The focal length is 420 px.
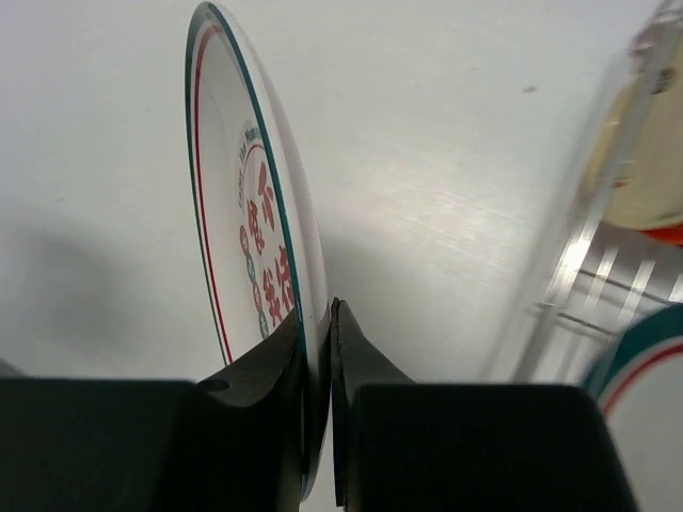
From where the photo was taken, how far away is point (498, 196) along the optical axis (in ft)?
1.236

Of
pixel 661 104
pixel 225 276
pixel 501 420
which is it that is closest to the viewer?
pixel 501 420

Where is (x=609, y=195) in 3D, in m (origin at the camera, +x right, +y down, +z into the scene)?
(0.189, -0.047, 0.291)

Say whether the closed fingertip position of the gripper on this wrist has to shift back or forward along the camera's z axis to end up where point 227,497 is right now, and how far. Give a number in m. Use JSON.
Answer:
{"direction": "back", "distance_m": 0.101}

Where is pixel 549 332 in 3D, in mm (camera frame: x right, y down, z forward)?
(175, 59, 351)

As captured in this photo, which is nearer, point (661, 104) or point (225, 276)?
point (225, 276)

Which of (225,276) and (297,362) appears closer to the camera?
(297,362)

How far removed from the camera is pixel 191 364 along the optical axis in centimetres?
43.8

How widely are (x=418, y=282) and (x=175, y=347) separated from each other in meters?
0.265

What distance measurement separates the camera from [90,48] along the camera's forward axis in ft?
1.650

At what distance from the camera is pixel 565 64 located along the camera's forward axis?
372mm

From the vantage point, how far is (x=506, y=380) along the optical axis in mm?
361

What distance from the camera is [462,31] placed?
39.6cm

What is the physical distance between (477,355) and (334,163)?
0.743ft

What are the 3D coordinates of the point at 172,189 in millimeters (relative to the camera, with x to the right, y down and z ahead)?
(-187, -81, 460)

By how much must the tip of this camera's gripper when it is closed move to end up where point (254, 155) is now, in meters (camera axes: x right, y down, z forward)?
(-0.031, -0.062, 0.029)

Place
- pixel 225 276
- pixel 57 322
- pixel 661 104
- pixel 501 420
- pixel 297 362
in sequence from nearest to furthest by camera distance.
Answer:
pixel 501 420
pixel 297 362
pixel 225 276
pixel 661 104
pixel 57 322

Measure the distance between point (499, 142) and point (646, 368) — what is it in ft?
0.712

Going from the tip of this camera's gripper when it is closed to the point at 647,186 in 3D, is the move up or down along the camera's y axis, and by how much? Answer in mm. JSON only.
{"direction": "up", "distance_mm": 66}

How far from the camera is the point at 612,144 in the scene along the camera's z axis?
0.315 m

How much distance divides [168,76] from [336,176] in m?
0.238

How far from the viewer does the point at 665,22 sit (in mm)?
310

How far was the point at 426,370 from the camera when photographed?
0.380 metres

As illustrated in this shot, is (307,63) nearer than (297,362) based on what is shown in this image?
No

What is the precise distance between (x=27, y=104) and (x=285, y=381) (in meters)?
0.628

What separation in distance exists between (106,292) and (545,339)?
457 millimetres

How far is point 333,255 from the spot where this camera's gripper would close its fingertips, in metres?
0.262
